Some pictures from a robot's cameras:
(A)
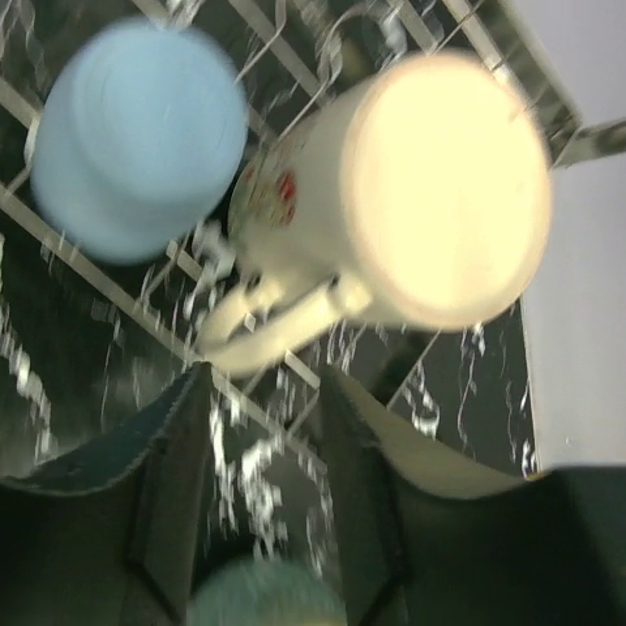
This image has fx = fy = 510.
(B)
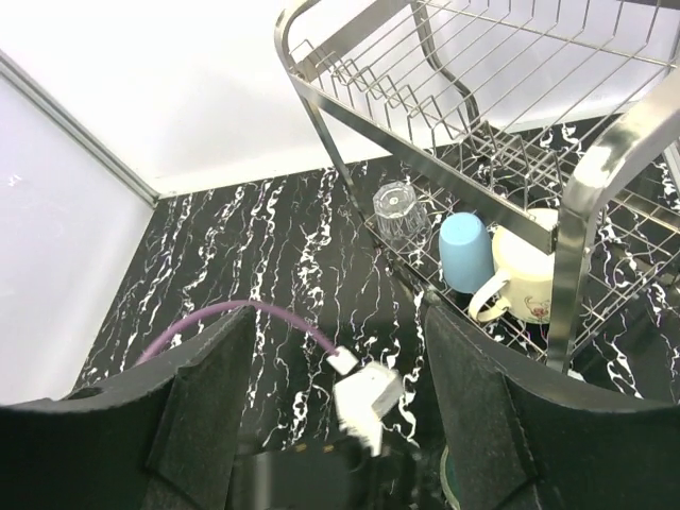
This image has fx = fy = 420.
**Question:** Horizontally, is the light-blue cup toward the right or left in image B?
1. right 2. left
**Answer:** 1

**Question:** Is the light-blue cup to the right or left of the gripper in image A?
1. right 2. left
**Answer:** 2

